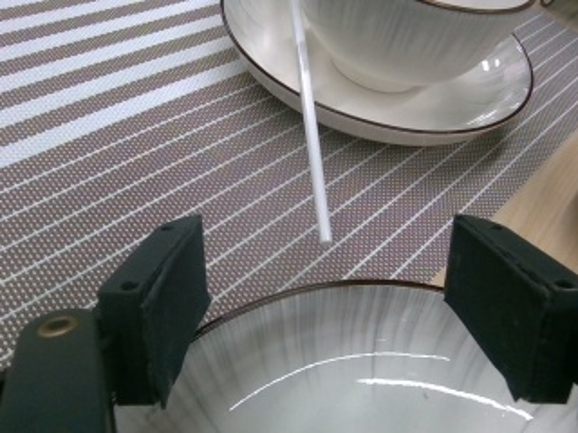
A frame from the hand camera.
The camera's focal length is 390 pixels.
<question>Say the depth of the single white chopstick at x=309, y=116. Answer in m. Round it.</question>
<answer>0.16 meters.</answer>
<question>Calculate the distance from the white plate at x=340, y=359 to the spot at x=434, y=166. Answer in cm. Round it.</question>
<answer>13 centimeters.</answer>
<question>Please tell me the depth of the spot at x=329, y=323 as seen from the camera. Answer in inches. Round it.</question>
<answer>5 inches.</answer>
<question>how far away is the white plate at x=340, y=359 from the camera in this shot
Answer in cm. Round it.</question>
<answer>12 centimeters.</answer>
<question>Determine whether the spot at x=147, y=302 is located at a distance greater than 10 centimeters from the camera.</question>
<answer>No.</answer>
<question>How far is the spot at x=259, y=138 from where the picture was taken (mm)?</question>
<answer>198 millimeters.</answer>
